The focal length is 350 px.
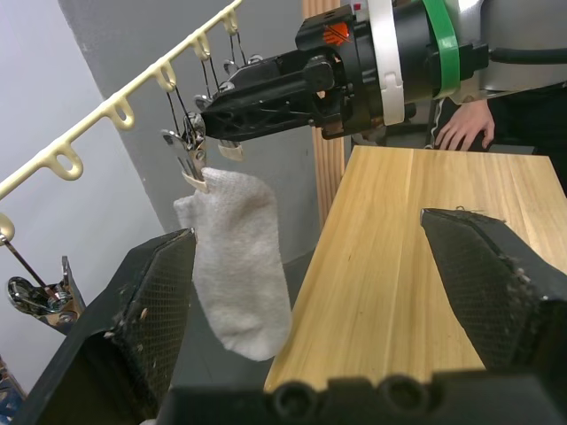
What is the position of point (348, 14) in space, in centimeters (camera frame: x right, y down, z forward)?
(3.1, -9.5, 16.6)

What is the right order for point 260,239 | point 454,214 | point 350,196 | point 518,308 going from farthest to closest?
point 350,196, point 260,239, point 454,214, point 518,308

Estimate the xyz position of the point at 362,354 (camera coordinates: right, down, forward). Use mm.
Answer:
(70, 129, 314)

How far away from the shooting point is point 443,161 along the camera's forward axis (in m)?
0.557

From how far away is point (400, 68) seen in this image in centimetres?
16.5

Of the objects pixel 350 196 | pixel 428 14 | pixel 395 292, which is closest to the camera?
pixel 428 14

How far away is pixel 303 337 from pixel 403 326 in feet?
0.316

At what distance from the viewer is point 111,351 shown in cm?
6.1

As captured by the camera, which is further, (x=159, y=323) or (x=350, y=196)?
(x=350, y=196)

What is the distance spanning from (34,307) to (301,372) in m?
0.226

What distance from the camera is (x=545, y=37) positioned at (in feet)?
0.502

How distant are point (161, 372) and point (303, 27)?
0.163 meters

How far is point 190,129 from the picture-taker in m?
0.183

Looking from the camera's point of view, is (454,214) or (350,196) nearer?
(454,214)

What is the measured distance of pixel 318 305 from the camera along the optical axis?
1.177 ft

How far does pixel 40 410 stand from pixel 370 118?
6.78 inches

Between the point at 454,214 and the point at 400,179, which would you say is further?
the point at 400,179

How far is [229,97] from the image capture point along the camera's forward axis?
0.589 feet

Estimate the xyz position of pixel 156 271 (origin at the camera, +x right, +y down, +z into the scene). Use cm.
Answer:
(-2.8, 1.3, 7.6)

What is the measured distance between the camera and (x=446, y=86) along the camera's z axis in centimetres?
17.0

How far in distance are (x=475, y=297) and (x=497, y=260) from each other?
0.014 metres

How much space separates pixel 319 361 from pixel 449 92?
0.244 meters

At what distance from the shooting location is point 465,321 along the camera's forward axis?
87 millimetres
